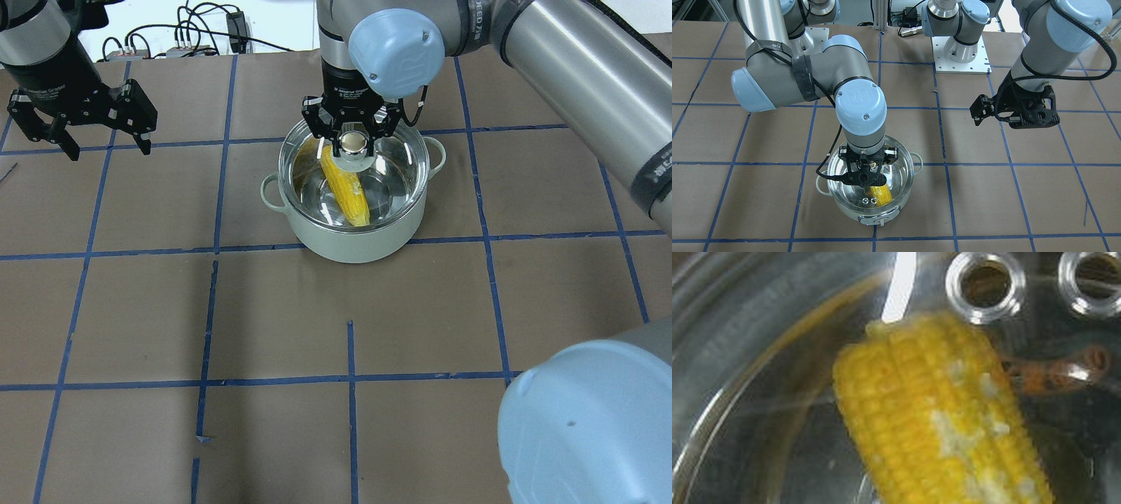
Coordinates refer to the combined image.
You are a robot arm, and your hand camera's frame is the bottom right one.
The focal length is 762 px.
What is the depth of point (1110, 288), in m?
0.210
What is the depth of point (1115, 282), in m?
0.206
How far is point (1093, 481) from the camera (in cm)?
27.8
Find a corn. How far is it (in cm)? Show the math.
Pixel: (956, 463)
Edge pixels: (872, 484), (1024, 425)
Apparent span = √((1024 − 872)² + (484 − 425)²) = 163 px
Physical span ≈ 5.0 cm
Distance from the camera = focal length × physical span ÷ apparent span = 762 × 5.0 ÷ 163 = 23.4 cm
